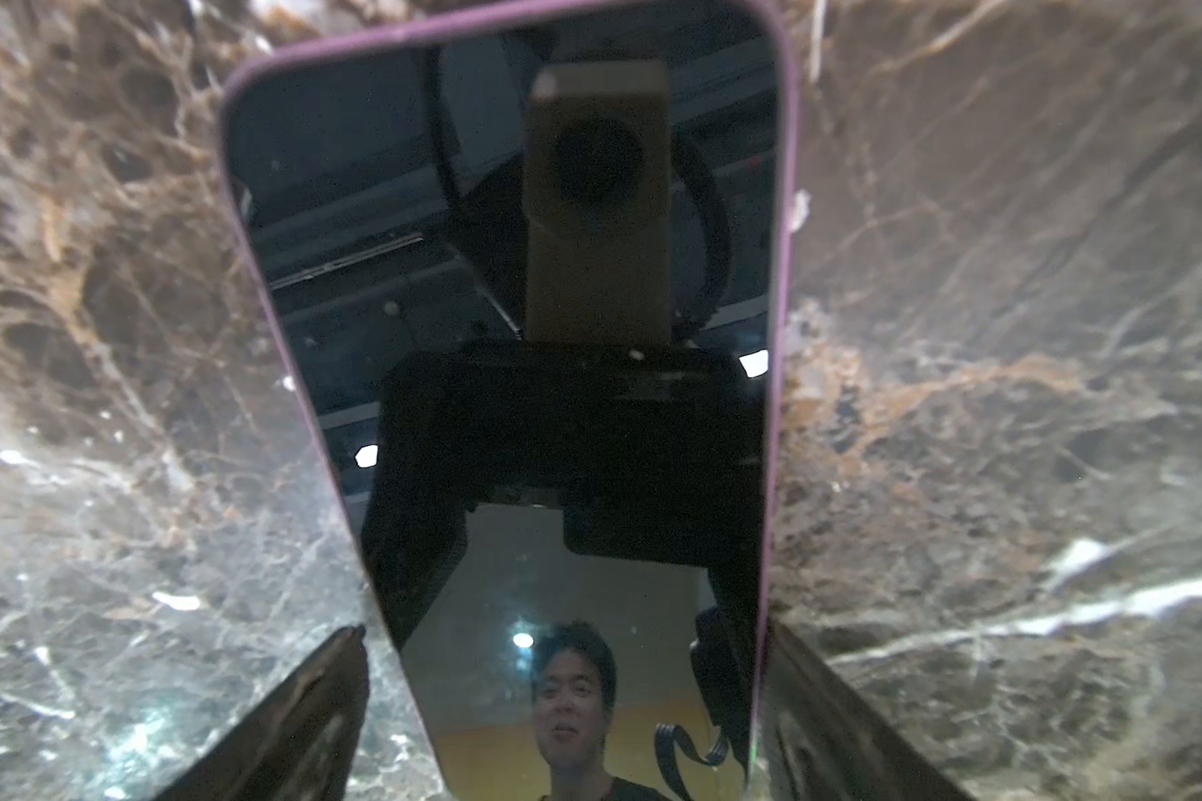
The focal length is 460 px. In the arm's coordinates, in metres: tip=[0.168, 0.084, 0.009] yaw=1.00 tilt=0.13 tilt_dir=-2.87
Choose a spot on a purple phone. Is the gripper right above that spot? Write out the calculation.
Purple phone: at (507, 265)
Where the gripper would land: (556, 638)
Error right in the image: about -0.007 m
Error up in the image: about 0.073 m
Image right, in the arm's axes = (cos(yaw), sin(yaw)) = (cos(1.00), sin(1.00)) = (0.540, 0.841)
Image up, in the arm's axes = (-sin(yaw), cos(yaw)) = (-0.841, 0.540)
Move = error right * image right + error up * image up = -0.007 * (0.540, 0.841) + 0.073 * (-0.841, 0.540) = (-0.065, 0.034) m
Goal = tip + move = (0.168, 0.084) + (-0.065, 0.034) = (0.103, 0.118) m
Length of the move = sqrt((-0.065)^2 + 0.034^2) = 0.073 m
Lined up (within 0.02 m)? 0.073 >= 0.02, so no
